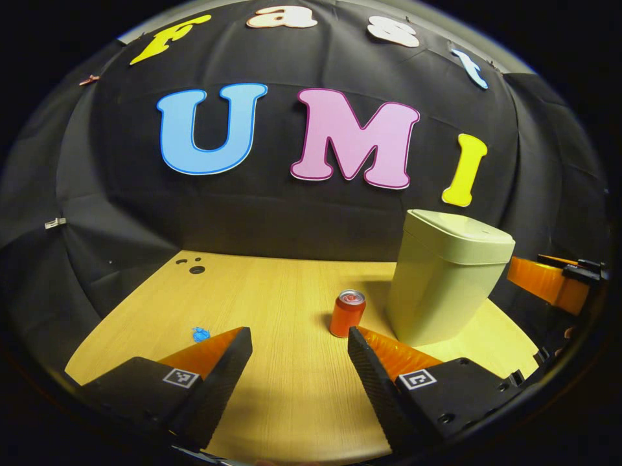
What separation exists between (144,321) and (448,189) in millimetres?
994

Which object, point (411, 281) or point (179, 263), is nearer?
point (411, 281)

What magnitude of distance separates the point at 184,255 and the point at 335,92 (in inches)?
31.71

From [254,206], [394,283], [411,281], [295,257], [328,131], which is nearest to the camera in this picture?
[411,281]

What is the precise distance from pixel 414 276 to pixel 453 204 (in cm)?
46.1

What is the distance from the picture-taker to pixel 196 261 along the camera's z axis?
63.8 cm

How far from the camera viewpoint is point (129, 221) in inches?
21.43

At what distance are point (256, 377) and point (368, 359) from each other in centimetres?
29.1

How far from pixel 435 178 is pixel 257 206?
1.921 feet

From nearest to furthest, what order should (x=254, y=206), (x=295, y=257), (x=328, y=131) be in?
(x=328, y=131) < (x=254, y=206) < (x=295, y=257)

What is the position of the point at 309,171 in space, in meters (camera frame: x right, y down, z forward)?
(-0.003, -0.199, 0.564)

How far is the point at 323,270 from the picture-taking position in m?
0.665

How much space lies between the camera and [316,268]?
67.5 centimetres

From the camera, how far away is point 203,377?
0.067 meters

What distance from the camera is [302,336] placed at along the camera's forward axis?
386mm

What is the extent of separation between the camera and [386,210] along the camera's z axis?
626 mm

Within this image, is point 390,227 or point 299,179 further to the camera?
point 390,227

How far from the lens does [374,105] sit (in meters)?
0.480

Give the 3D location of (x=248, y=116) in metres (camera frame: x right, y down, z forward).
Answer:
(-0.168, -0.374, 0.479)

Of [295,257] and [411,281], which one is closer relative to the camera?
[411,281]

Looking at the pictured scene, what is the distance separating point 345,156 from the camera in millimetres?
546

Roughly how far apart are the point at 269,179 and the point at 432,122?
0.574m

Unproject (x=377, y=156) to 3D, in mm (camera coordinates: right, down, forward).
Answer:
(195, -251, 547)
